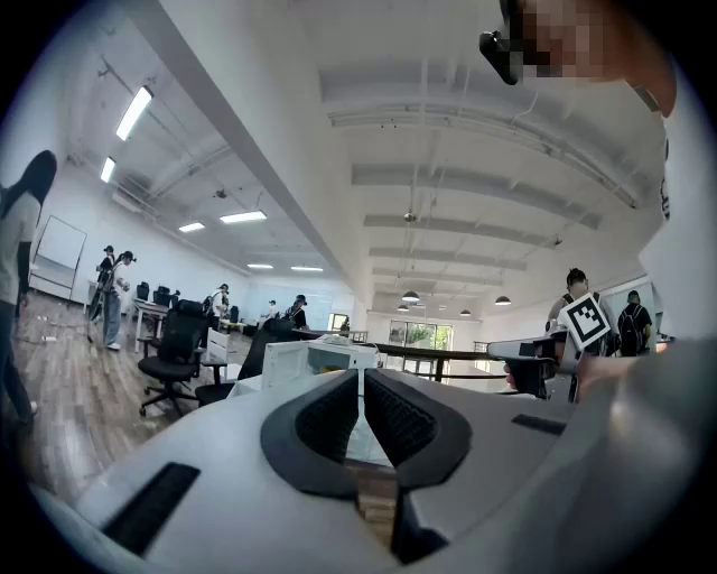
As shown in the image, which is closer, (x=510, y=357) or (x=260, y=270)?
(x=510, y=357)

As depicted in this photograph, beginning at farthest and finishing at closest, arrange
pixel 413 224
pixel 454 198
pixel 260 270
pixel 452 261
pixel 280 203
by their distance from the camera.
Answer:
pixel 260 270 > pixel 452 261 > pixel 413 224 > pixel 454 198 > pixel 280 203

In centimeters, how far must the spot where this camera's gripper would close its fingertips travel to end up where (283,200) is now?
169.9

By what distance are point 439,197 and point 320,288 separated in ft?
15.780

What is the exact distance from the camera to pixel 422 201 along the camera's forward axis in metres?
3.176

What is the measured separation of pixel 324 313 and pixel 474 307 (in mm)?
5946

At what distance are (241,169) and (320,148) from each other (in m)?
2.149

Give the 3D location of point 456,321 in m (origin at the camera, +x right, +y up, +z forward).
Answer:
(3.821, -1.404, 6.079)

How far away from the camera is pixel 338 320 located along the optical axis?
234.34 inches

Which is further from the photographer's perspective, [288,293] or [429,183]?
[288,293]

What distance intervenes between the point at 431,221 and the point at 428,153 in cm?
193.2

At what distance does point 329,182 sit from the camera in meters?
2.012

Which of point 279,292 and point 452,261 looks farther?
point 279,292

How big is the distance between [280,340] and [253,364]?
1.121 ft

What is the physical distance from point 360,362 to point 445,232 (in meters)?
4.214

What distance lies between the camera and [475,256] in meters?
4.880

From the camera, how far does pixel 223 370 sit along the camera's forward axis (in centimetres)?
130.5

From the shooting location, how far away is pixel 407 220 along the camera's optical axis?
2528mm

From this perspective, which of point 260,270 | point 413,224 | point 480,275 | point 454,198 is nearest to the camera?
point 454,198

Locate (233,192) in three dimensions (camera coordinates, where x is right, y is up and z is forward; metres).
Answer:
(-2.883, 2.142, 3.060)

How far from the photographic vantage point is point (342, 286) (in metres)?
6.250

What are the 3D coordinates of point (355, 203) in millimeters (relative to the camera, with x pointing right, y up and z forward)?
(-80, 1706, 3304)

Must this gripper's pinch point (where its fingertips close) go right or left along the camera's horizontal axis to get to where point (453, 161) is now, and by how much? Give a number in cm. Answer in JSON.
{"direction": "right", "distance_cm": 147.4}

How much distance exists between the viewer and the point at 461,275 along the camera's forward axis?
5.859 metres

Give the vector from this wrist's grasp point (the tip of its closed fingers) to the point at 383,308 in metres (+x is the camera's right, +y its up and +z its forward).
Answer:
(0.945, -0.865, 6.495)

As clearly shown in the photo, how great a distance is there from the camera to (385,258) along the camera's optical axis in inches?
220.58

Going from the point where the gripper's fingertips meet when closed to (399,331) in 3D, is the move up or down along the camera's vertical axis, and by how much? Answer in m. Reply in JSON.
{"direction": "down", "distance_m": 1.693}
